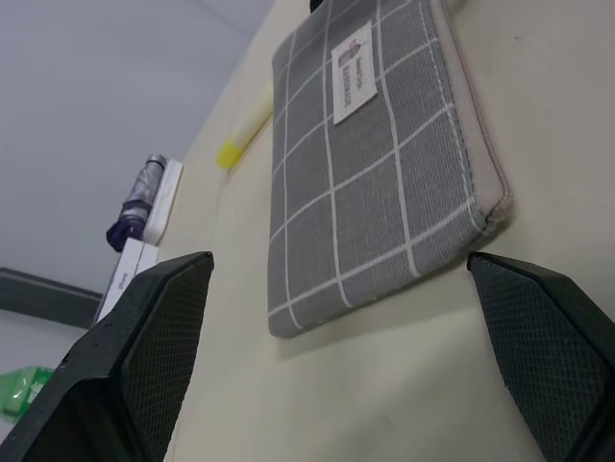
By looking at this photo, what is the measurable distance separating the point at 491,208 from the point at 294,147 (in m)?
0.124

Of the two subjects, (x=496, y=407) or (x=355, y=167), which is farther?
(x=355, y=167)

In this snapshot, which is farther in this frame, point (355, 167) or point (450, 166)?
point (355, 167)

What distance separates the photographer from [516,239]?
10.2 centimetres

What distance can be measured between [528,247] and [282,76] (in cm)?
20.7

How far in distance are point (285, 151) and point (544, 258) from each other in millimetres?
147

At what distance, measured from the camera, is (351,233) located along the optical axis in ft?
0.476

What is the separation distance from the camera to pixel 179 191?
64.9 centimetres

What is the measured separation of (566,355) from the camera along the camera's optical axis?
0.214 feet

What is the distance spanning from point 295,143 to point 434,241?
0.116 meters

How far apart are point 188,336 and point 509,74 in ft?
0.411

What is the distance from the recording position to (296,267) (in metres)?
0.170

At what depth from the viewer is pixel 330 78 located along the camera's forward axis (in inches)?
7.77

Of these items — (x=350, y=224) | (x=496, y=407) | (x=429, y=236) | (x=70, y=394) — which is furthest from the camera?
(x=350, y=224)

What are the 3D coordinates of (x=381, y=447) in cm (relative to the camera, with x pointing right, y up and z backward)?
(2.1, -6.2, -10.9)

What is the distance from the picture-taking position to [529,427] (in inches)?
2.99

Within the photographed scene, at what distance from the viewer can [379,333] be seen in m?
0.127

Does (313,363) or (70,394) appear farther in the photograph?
(313,363)

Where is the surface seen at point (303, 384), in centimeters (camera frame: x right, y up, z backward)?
(-0.2, -6.0, -15.1)

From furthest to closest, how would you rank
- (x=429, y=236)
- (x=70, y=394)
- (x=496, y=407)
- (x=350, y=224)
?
(x=350, y=224)
(x=429, y=236)
(x=496, y=407)
(x=70, y=394)

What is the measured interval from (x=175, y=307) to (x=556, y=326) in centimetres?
7.1

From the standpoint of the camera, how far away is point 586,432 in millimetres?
61

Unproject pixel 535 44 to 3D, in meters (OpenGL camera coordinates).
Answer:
(0.072, 0.060, -0.119)
